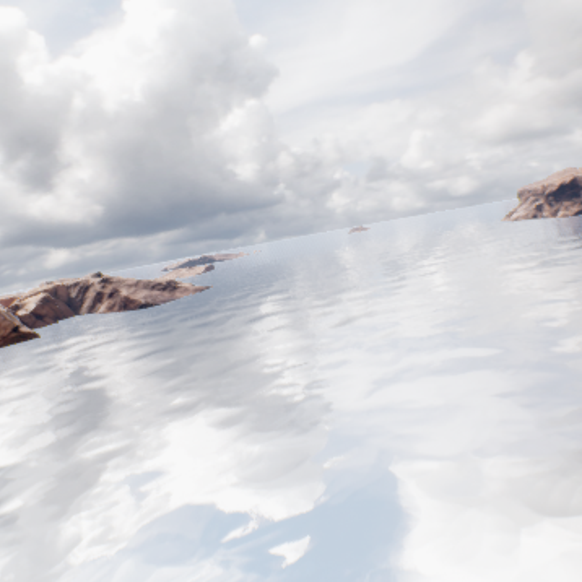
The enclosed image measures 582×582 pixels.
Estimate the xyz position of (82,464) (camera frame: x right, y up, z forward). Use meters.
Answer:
(-15.35, -12.56, 38.60)

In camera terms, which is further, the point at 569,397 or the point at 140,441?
the point at 140,441

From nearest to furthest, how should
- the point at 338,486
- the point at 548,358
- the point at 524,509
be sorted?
the point at 524,509
the point at 338,486
the point at 548,358

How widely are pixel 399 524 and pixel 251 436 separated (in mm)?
15238

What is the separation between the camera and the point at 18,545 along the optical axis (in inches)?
1138

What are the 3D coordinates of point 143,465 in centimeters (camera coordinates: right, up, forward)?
(-1018, -1189, 3640)

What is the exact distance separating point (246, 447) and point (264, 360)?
22575mm

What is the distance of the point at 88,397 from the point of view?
185 ft

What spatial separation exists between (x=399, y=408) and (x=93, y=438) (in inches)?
979

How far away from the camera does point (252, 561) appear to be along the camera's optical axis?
24.2m

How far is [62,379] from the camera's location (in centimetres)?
6740

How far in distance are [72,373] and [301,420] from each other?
43.2 m

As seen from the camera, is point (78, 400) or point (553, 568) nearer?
point (553, 568)

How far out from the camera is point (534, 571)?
2083 centimetres

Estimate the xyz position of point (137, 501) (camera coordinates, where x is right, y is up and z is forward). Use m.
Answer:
(-9.16, -12.36, 31.55)

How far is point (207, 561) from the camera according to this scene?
973 inches

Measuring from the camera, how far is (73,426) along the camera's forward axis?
4750 cm

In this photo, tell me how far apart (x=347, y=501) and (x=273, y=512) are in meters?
3.80

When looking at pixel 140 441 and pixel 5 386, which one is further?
pixel 5 386

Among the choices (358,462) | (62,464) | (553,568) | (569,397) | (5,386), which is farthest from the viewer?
(5,386)

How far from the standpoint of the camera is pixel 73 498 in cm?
3336

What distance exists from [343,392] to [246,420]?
8.36 meters

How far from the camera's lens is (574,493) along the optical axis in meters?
25.1
